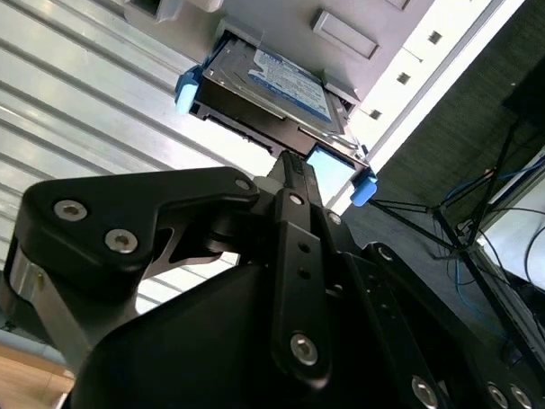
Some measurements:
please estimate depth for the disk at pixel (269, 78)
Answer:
The camera is 21.7 centimeters from the disk at pixel (269, 78).
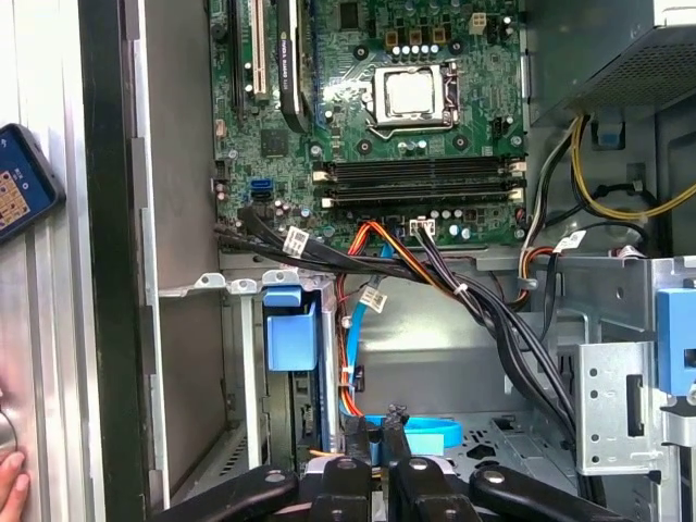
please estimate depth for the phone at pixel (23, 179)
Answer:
The camera is 35.4 centimeters from the phone at pixel (23, 179).
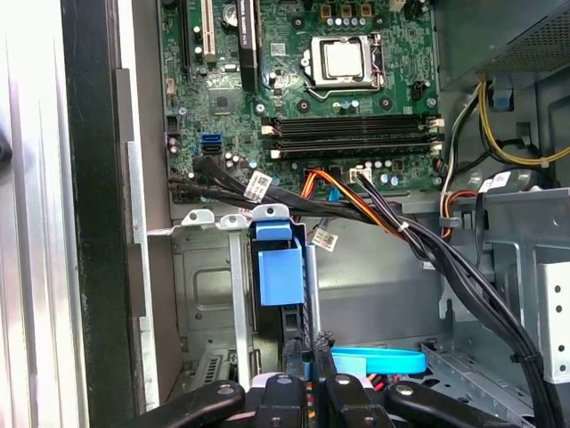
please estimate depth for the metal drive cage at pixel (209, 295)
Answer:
The camera is 31.5 centimeters from the metal drive cage at pixel (209, 295).
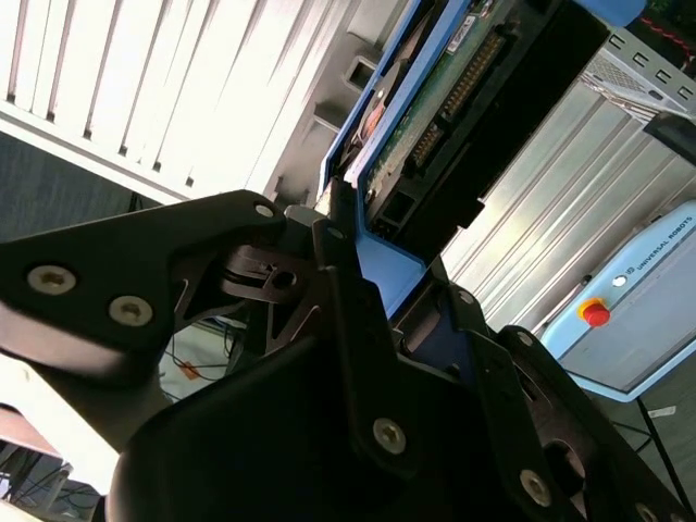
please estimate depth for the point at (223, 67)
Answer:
The camera is 43.9 centimeters from the point at (223, 67).
